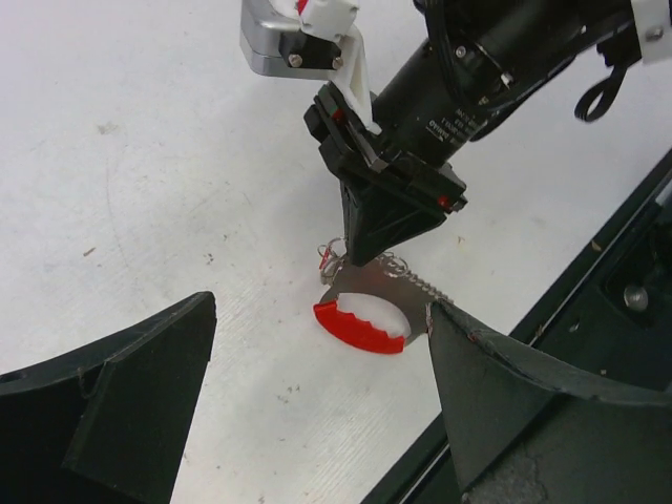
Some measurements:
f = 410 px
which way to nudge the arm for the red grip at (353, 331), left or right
I'm going with right.
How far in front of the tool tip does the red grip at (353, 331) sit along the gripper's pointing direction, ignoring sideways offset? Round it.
Estimated 12cm.
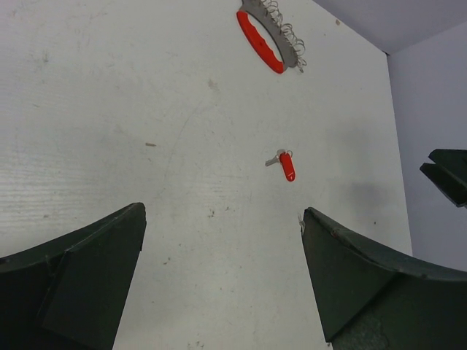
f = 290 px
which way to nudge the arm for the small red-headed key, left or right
I'm going with right.
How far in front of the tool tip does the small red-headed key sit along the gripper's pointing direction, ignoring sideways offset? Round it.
Estimated 23cm.
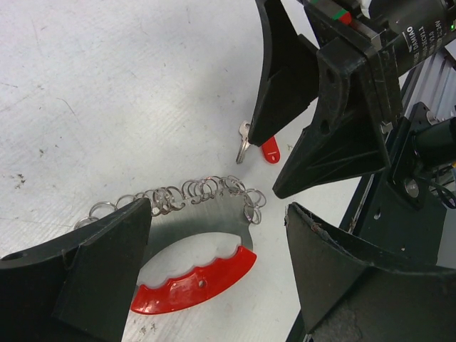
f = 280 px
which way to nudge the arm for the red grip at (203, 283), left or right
I'm going with left.
